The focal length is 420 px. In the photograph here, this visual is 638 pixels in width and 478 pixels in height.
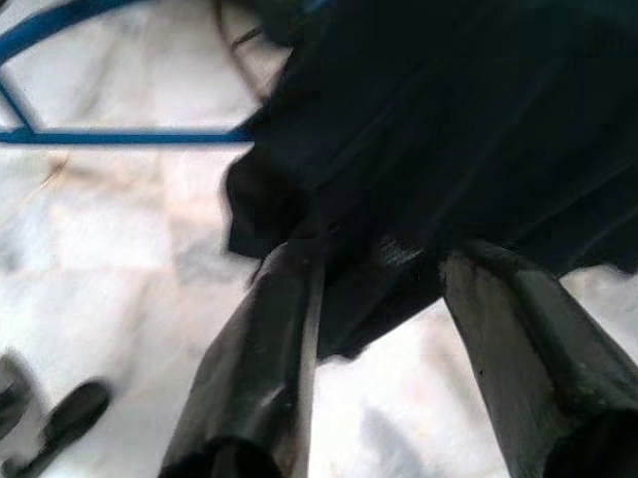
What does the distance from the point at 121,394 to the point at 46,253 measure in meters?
0.313

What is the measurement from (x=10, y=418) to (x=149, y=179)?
0.548 meters

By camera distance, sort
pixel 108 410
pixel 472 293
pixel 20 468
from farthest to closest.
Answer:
pixel 108 410, pixel 20 468, pixel 472 293

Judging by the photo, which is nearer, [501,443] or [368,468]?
[501,443]

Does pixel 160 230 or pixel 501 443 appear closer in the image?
pixel 501 443

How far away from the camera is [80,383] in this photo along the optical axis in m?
0.708

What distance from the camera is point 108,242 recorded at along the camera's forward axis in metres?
0.823

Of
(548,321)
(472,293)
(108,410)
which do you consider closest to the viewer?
(548,321)

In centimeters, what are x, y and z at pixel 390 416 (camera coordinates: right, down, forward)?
(13.7, 34.4, 79.9)

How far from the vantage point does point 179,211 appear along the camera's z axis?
872 mm

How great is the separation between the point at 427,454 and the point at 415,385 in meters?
0.125

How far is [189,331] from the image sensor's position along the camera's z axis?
782 mm

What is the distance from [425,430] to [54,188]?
892mm

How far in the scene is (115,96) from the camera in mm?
917

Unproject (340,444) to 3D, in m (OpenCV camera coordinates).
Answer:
(0.040, 0.378, 0.761)

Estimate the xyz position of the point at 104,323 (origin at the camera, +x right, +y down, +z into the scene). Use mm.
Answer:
(-395, 157, 762)

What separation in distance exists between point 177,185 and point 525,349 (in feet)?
2.943

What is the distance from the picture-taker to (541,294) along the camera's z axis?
0.217 ft

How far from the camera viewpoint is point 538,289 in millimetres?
67

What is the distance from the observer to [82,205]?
33.18 inches

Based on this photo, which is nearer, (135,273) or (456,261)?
(456,261)

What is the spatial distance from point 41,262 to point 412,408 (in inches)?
30.39

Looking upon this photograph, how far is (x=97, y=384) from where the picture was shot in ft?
2.328
